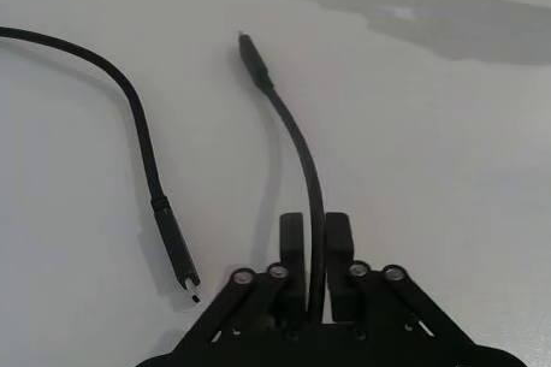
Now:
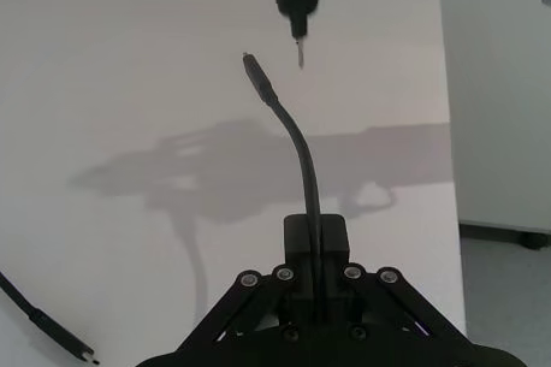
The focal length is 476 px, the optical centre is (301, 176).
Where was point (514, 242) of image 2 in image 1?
out of view
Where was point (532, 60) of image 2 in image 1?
out of view
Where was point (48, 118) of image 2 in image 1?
out of view
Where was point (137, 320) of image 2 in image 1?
[318, 127]
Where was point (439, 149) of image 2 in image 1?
out of view
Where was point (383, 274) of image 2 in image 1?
on the gripper
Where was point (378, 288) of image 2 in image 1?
on the gripper
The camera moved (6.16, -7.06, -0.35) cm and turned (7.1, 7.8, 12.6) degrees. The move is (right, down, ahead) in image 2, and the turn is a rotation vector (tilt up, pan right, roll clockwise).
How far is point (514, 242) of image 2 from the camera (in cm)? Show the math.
Match in image 1: out of view, so can't triangulate
Depth ≈ 115.0 cm
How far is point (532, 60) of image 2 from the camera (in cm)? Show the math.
Match in image 1: out of view, so can't triangulate
Depth ≈ 82.0 cm
